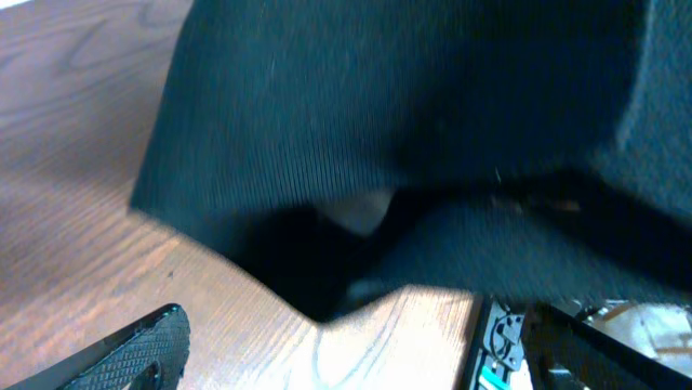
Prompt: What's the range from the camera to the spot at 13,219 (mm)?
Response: Roughly 332 mm from the viewpoint.

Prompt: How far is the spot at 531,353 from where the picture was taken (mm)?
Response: Looks like 90 mm.

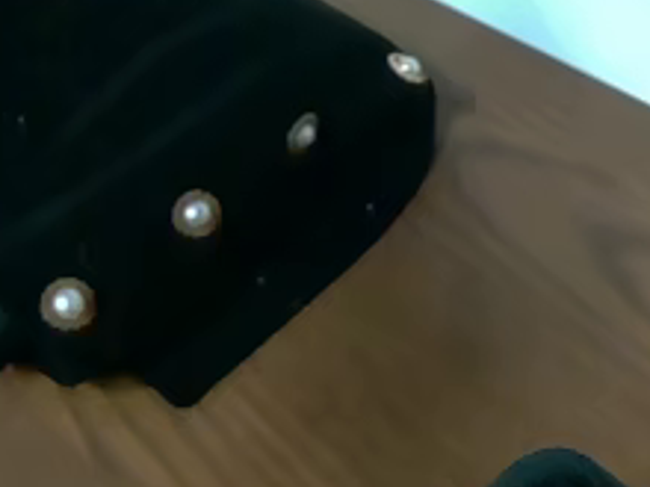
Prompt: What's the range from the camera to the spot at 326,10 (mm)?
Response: Roughly 569 mm from the viewpoint.

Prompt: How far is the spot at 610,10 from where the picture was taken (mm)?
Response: Looks like 535 mm.

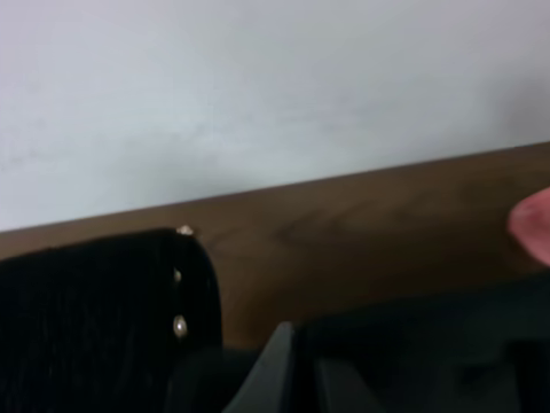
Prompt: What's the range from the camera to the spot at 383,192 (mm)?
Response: Roughly 645 mm from the viewpoint.

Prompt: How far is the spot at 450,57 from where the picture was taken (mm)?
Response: Looks like 518 mm.

